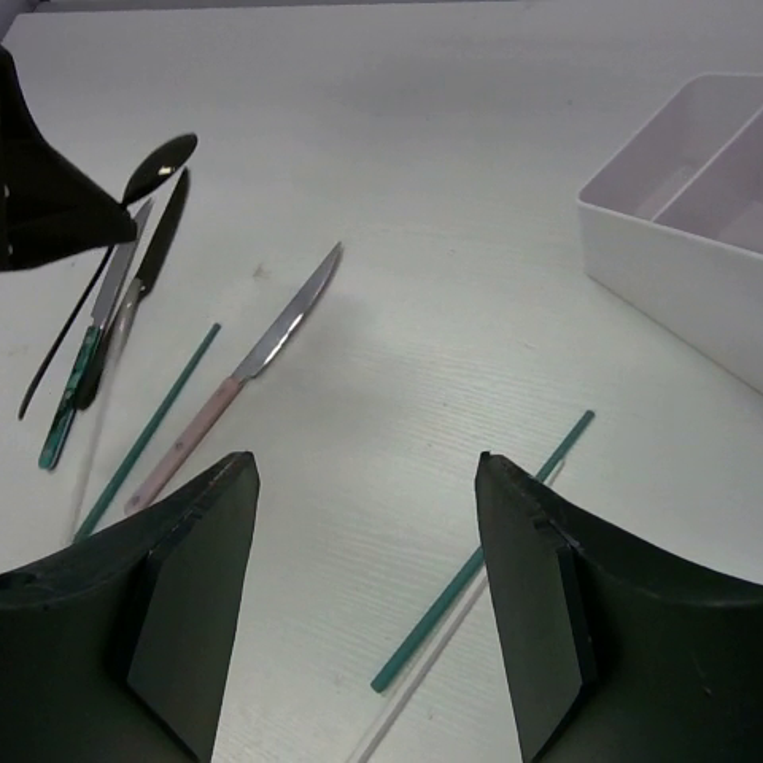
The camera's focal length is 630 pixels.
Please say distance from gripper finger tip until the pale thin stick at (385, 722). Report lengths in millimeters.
approx. 232mm
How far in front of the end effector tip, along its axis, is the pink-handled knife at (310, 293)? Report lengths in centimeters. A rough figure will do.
approx. 25cm
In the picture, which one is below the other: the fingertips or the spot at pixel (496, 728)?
the spot at pixel (496, 728)
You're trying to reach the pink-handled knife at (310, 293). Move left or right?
left
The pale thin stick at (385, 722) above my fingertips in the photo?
no
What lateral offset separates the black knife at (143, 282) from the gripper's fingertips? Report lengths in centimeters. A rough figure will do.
17cm left
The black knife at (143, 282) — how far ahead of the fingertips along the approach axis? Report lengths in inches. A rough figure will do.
approx. 12in
